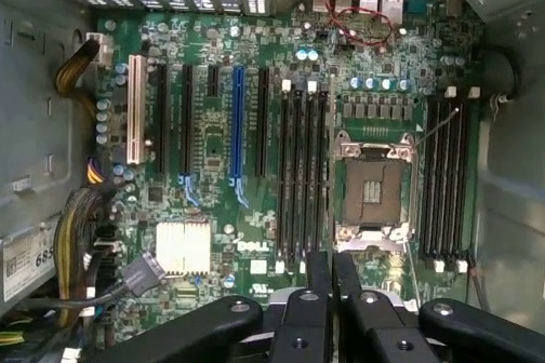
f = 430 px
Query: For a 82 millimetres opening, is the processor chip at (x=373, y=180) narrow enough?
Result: yep
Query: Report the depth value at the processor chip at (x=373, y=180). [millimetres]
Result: approx. 366 millimetres
